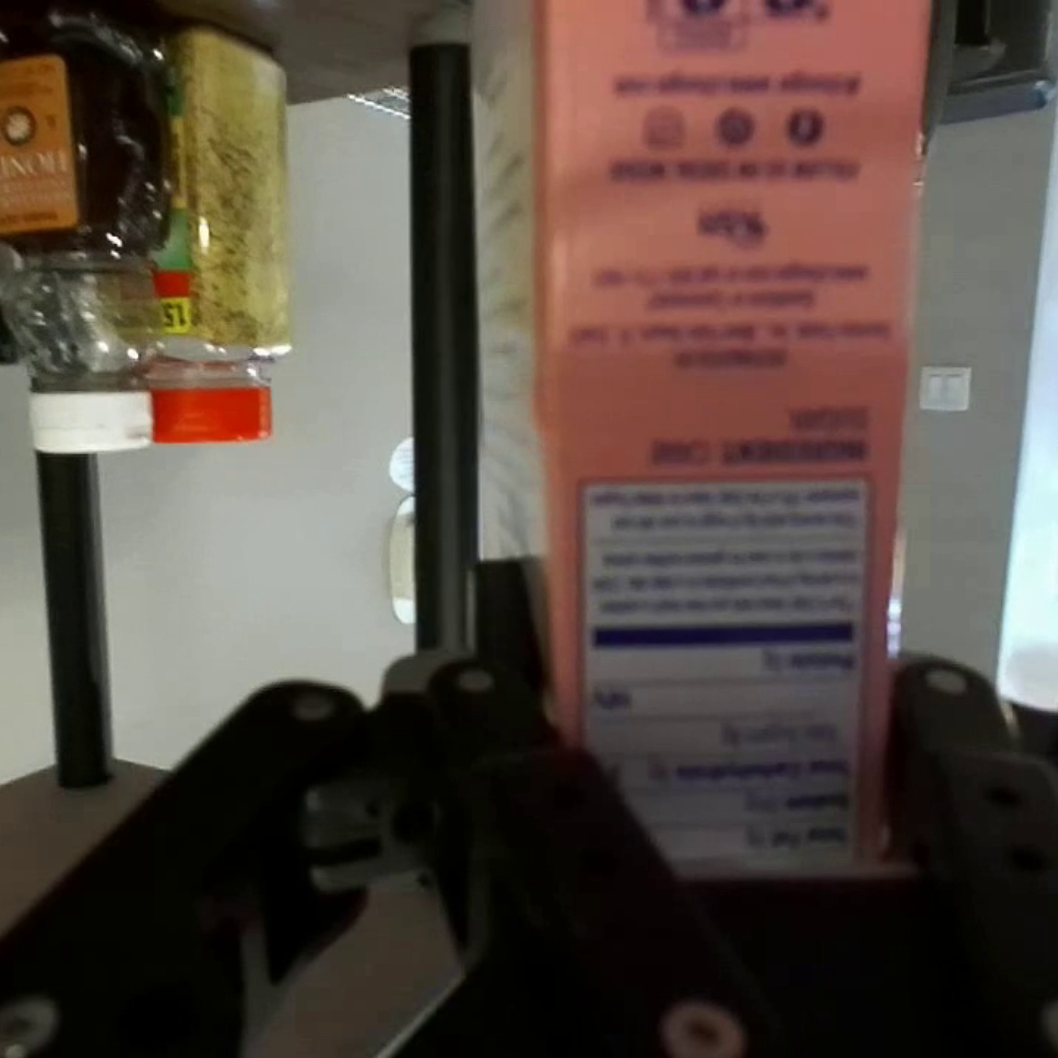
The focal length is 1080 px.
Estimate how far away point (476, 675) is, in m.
0.127
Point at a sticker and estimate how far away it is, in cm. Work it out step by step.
Pixel: (21, 85)
Opposite edges: (18, 59), (34, 232)
Apparent size = sqrt((34 - 18)^2 + (232 - 59)^2) = 174 px
Real size: about 5.2 cm
Depth = focal length * real size / apparent size = 1080 * 5.2 / 174 = 32.3 cm
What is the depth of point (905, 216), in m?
0.110
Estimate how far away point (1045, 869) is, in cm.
8.8
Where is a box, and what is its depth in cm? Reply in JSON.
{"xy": [694, 122], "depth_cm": 10.8}
